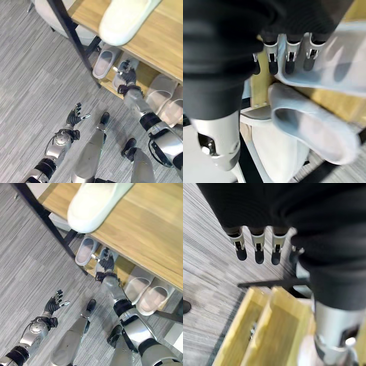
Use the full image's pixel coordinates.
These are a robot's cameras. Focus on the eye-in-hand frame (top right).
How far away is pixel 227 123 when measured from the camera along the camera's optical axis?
52 mm

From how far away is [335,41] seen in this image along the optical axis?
129 millimetres

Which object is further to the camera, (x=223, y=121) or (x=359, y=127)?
(x=359, y=127)

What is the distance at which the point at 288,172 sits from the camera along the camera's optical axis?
64.8 centimetres

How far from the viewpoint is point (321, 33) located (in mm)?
78

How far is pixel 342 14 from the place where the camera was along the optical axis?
0.225 ft

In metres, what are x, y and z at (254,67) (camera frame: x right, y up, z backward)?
(-0.011, 0.013, -0.065)

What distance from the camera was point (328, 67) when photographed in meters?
0.138

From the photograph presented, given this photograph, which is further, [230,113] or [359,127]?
[359,127]

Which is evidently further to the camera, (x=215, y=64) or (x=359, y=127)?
(x=359, y=127)

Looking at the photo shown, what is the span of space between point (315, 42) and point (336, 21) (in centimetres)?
4.0

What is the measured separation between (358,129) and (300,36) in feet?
0.449

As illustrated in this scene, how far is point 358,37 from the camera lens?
0.114 meters

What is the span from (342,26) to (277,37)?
2.45 inches

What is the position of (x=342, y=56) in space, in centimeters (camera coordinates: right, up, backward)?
(6.9, 3.6, -12.9)

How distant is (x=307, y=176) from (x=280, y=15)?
0.668 ft

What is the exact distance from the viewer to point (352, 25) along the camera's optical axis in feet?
0.373

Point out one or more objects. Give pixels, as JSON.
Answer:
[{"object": "mate", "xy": [314, 125]}, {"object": "pale grey open-toe rubber slipper", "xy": [348, 64]}]
